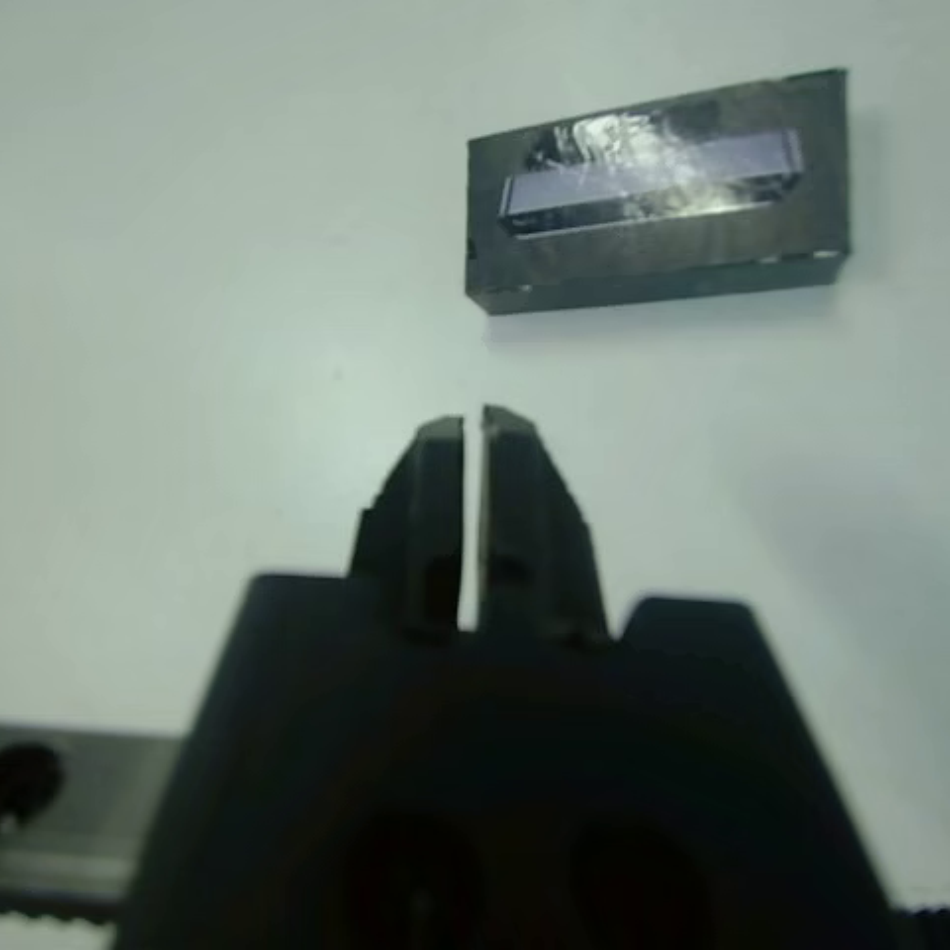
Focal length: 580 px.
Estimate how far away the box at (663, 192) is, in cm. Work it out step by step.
Actual size ~ 11.7 cm
Endpoints: (467, 212), (847, 175)
Size in pixels = sqrt((847 - 467)**2 + (212 - 175)**2) = 382 px
Distance from the camera = focal length * actual size / size in pixels = 580 * 11.7 / 382 = 17.8 cm
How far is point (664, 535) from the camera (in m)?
0.212
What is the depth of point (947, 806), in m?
0.179
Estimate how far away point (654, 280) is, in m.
0.191
